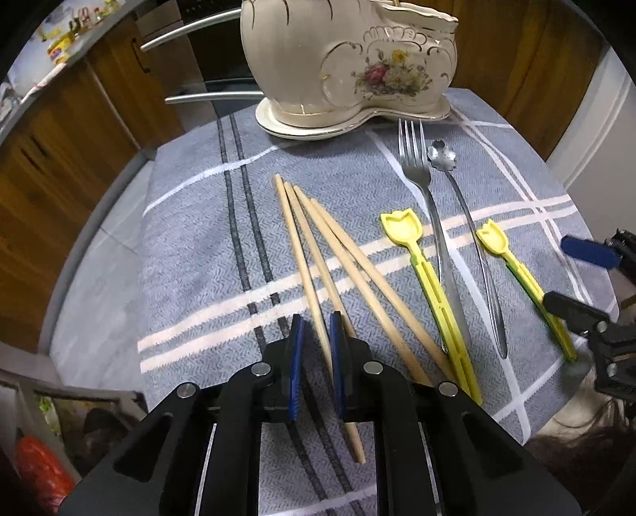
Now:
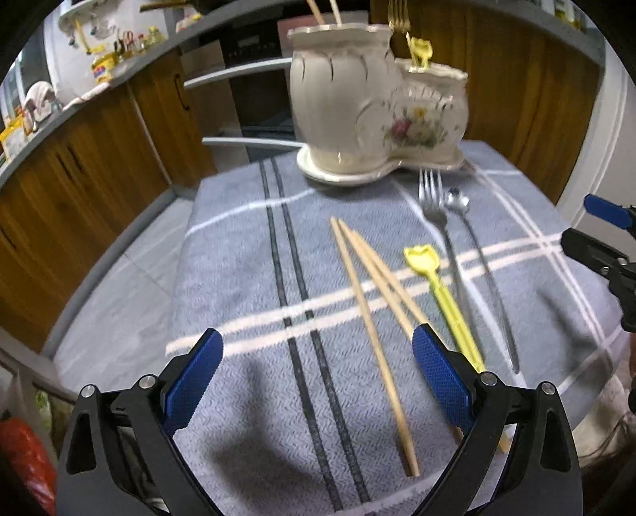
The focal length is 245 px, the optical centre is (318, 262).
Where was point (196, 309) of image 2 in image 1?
[159, 301]
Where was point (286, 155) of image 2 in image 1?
[246, 110]
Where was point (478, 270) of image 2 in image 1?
[466, 239]
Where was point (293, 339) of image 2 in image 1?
[260, 329]
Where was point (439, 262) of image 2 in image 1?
[422, 230]
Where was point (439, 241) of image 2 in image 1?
[422, 203]
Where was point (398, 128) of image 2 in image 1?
[373, 73]
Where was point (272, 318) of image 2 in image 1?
[235, 305]
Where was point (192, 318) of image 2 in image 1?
[156, 312]
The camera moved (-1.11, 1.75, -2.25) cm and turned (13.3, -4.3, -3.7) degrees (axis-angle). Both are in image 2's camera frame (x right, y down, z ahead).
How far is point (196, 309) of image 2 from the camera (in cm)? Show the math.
In image 1: (159, 301)
Lens distortion: too large to triangulate
Estimated depth: about 15.9 cm
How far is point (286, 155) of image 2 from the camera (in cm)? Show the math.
In image 1: (246, 110)
Lens distortion: too large to triangulate
Estimated depth: about 27.0 cm
